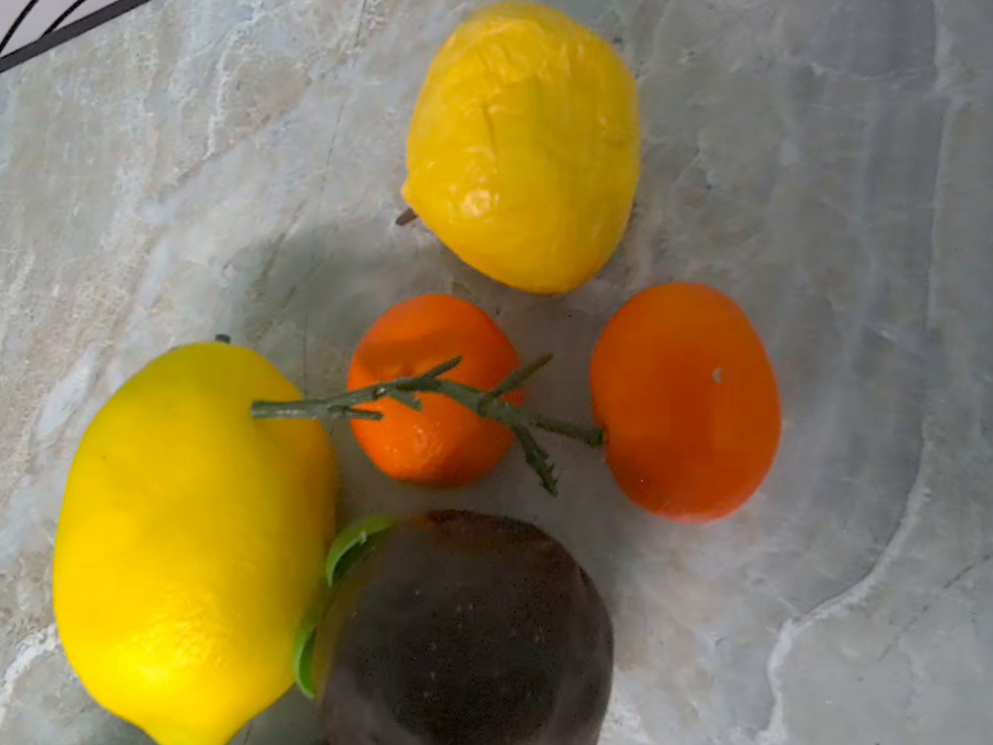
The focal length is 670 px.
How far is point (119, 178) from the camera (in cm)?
23.8
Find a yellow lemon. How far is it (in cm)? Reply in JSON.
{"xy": [188, 544], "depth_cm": 14.4}
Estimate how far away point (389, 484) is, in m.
0.178
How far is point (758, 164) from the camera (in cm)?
15.9
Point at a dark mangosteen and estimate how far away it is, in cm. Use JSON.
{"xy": [466, 678], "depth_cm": 11.1}
